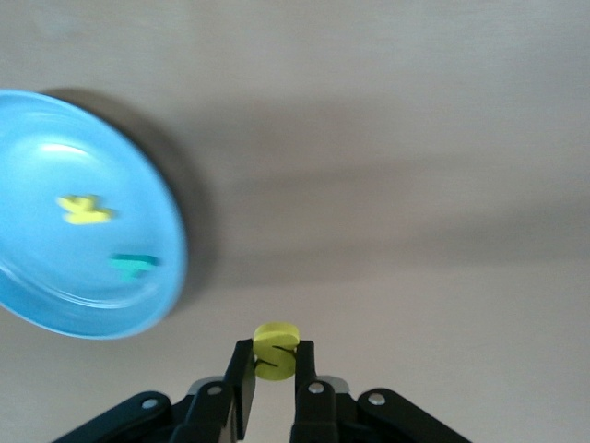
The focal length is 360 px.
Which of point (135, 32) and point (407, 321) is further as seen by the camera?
point (407, 321)

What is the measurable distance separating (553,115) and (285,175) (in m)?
0.165

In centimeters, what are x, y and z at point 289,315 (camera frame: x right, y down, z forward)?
(-0.7, 7.3, 29.2)

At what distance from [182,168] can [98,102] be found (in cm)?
7.1

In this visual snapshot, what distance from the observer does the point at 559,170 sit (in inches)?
8.60

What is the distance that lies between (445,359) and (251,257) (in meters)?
0.177

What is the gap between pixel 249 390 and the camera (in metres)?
0.146

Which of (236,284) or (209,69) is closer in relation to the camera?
(209,69)

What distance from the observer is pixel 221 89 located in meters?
0.227

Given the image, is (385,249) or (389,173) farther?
(385,249)

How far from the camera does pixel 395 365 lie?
29.8 cm

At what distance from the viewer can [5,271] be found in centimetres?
30.0

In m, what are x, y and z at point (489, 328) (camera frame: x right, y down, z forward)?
(0.146, 0.078, 0.271)

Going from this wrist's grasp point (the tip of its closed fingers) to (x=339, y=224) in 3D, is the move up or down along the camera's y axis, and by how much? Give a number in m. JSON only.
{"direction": "up", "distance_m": 0.063}

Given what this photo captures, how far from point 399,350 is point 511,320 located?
8.6 centimetres

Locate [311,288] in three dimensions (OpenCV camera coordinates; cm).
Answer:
(1.0, 4.9, 27.8)

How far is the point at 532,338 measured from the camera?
26.9 cm

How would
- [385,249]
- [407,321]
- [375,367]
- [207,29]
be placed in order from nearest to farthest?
[207,29] < [385,249] < [407,321] < [375,367]

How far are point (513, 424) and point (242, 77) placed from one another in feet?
1.159

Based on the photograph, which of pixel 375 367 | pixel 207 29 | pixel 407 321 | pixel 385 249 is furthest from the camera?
pixel 375 367

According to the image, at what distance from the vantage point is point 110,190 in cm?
26.2

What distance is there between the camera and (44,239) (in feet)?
0.951

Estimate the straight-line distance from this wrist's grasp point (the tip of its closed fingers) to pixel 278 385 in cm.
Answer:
18.1

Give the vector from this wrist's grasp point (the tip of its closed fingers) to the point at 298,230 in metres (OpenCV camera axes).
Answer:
(0.011, -0.059, 0.096)

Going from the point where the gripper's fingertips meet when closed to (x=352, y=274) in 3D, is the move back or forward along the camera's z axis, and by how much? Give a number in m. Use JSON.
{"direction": "forward", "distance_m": 0.104}

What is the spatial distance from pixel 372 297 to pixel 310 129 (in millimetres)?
135

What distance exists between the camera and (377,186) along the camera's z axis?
23.9cm
